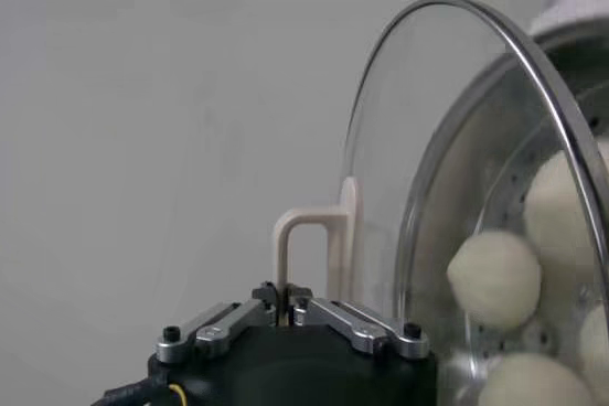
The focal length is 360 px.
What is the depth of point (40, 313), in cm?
52.3
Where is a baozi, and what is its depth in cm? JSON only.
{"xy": [494, 277], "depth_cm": 27.1}
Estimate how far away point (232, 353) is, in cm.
15.0
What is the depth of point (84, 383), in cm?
52.5
